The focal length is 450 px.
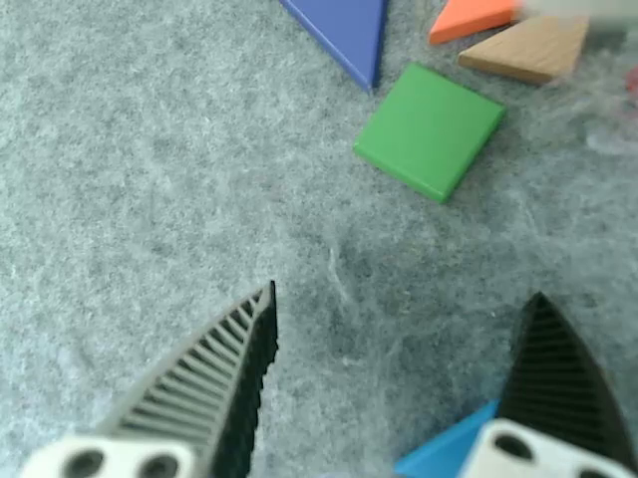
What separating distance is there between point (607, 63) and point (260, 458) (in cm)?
16.8

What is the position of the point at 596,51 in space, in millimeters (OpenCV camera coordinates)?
(89, -60, 144)

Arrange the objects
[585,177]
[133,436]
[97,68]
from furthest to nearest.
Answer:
[97,68], [585,177], [133,436]

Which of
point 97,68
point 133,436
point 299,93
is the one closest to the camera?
point 133,436

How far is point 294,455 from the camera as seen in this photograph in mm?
144

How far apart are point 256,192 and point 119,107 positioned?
0.075m

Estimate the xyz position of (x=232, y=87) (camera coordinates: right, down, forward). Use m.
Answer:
(-0.033, -0.059, 0.176)

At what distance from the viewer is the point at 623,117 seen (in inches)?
5.46

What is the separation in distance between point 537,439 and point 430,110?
10.7 cm

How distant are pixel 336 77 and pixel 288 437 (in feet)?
0.414

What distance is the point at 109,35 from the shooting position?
0.646 feet

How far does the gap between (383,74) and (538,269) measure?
0.084 meters

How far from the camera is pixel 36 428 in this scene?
16.9 cm

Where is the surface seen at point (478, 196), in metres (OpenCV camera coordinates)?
(0.051, -0.014, 0.145)

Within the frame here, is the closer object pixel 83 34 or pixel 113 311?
pixel 113 311

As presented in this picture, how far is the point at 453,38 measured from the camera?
0.512ft

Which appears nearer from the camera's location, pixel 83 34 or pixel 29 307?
pixel 29 307

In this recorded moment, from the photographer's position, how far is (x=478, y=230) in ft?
0.470

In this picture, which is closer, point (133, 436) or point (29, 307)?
point (133, 436)

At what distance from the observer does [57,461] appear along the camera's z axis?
0.225 feet

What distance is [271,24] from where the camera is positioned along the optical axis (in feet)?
0.580

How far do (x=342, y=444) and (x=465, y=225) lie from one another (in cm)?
7.9

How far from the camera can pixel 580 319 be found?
13.2 centimetres
